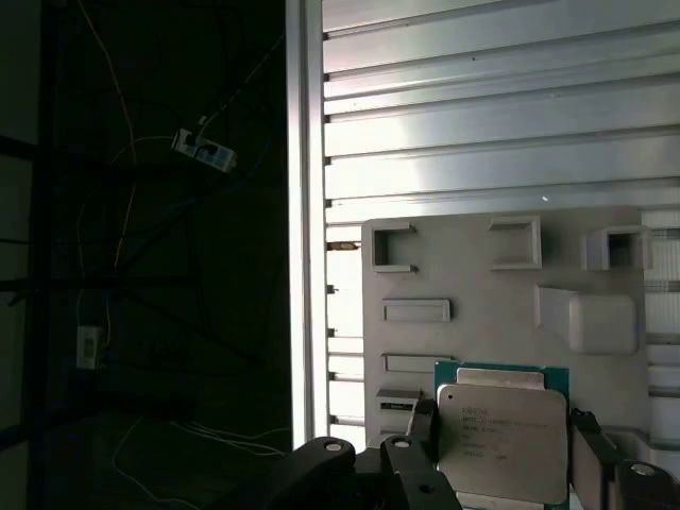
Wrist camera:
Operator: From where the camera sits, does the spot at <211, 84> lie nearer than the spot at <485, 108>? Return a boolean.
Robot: False
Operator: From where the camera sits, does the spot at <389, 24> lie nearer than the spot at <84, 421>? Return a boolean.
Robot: True
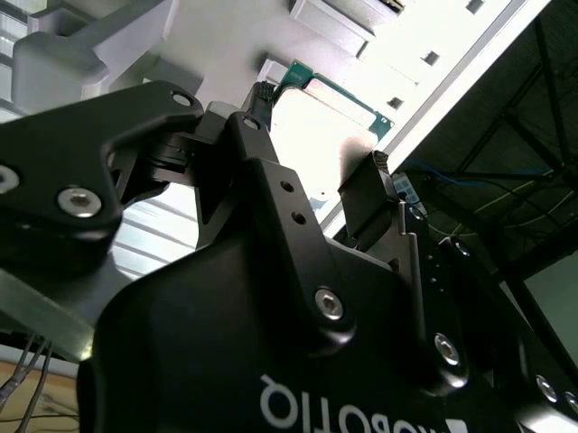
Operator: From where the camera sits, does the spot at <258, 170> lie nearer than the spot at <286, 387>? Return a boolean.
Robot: False
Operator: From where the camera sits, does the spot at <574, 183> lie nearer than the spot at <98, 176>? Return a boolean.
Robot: False
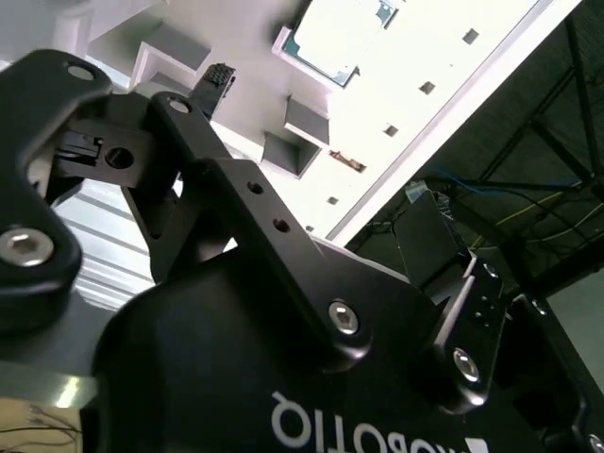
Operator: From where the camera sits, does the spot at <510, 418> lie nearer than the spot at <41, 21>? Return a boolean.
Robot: True
